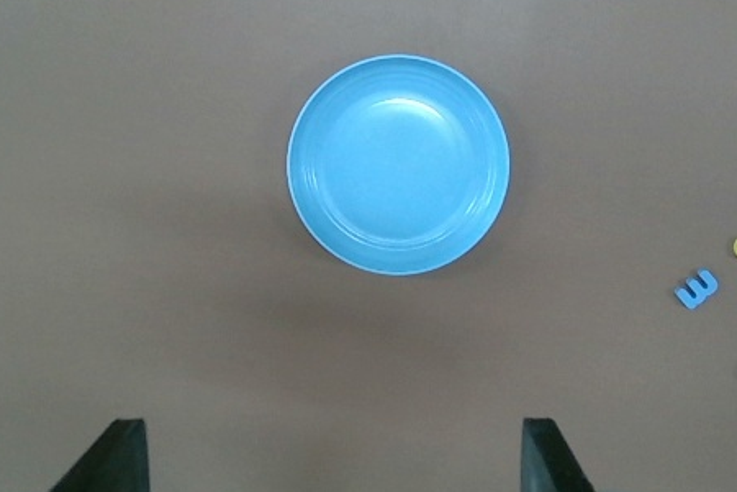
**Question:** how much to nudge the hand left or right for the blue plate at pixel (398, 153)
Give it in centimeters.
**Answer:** 3 right

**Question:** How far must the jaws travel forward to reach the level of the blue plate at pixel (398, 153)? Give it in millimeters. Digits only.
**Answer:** 423

